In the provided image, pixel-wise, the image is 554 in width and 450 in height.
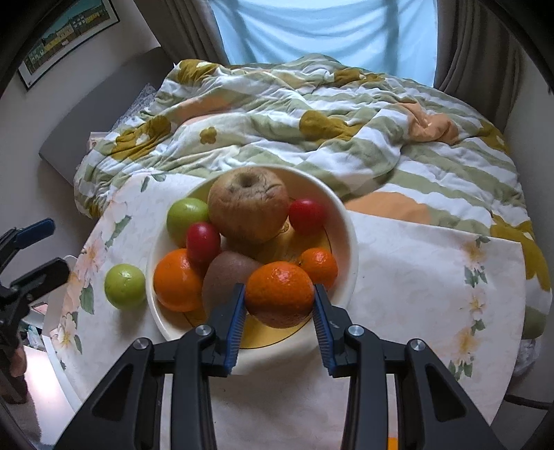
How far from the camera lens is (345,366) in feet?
0.20

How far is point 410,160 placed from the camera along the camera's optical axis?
465mm

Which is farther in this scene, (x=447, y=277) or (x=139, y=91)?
(x=139, y=91)

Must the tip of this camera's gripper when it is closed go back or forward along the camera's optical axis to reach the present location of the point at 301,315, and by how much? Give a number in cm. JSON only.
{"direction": "back", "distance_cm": 2.9}

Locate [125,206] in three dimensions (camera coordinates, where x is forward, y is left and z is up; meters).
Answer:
(0.304, 0.270, 0.054)

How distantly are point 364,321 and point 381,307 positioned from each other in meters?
0.02

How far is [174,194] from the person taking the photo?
11.11 inches

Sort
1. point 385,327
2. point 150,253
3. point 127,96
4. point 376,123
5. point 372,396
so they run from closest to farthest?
point 372,396
point 385,327
point 150,253
point 376,123
point 127,96

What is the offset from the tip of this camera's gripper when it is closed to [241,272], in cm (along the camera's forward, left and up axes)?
(2.1, 2.7, 1.1)

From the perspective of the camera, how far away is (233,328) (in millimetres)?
78

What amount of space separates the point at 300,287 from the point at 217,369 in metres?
0.05

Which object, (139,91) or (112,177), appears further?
(139,91)

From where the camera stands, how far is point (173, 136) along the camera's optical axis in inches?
26.32

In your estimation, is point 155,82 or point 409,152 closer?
point 409,152

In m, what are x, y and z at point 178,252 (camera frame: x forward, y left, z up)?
(0.170, 0.086, -0.014)

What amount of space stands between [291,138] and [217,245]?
19.09 inches

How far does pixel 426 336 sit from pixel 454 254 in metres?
0.09

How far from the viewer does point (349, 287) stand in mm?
145

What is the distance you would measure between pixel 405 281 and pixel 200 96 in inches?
35.02

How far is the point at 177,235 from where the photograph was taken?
0.604 ft

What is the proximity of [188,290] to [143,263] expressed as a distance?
13.0 cm

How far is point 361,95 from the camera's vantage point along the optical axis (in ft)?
2.00

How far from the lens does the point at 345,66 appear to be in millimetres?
738

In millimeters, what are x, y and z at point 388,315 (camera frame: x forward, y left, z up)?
(157, -96, -68)

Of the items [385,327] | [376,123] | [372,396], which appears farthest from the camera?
[376,123]

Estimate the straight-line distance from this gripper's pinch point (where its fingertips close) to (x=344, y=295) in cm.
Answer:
4.9

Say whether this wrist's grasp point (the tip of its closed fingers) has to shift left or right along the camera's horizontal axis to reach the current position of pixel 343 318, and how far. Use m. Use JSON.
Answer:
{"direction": "right", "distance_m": 0.027}
